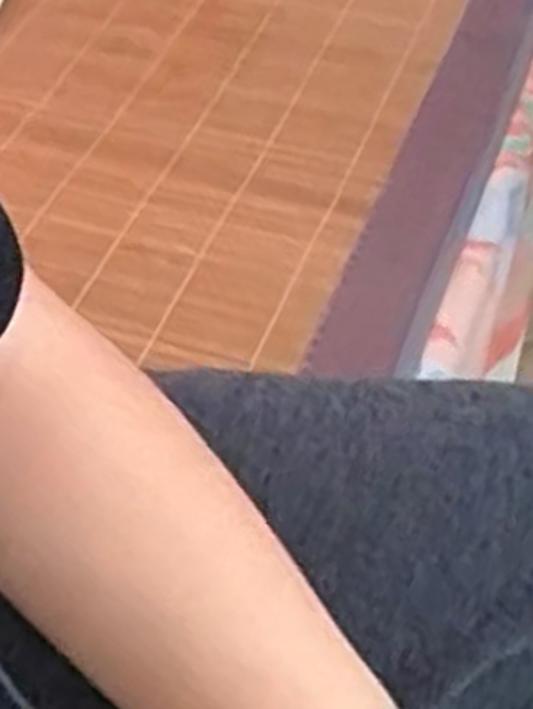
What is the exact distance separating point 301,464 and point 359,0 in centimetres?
52.6

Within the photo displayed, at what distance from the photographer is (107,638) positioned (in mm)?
351

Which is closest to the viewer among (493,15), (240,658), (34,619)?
(240,658)

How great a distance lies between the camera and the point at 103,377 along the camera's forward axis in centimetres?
35.6

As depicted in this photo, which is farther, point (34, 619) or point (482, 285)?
point (482, 285)

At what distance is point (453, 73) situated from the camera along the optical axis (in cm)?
78.7

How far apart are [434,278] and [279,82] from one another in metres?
0.209

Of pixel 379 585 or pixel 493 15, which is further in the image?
pixel 493 15

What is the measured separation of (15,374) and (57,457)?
27 millimetres

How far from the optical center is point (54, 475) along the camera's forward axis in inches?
13.49

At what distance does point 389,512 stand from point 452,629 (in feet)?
0.134

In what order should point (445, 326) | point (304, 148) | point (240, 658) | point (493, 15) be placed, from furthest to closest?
point (493, 15) → point (304, 148) → point (445, 326) → point (240, 658)

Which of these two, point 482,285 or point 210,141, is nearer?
point 482,285

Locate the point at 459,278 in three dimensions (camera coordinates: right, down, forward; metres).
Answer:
(0.106, -0.043, 0.670)

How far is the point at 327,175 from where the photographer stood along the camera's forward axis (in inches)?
28.58

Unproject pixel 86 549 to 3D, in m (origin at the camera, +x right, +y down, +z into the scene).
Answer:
(-0.052, 0.056, 0.344)

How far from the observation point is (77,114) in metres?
0.779

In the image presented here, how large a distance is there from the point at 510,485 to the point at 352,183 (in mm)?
359

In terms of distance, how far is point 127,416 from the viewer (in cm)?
35.2

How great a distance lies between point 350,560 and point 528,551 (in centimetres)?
5.6

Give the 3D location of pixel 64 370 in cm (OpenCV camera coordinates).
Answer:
(-6.0, 0.5, 34.9)

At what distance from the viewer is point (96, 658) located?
35.6 cm

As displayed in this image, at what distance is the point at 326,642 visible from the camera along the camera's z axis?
35.1 centimetres
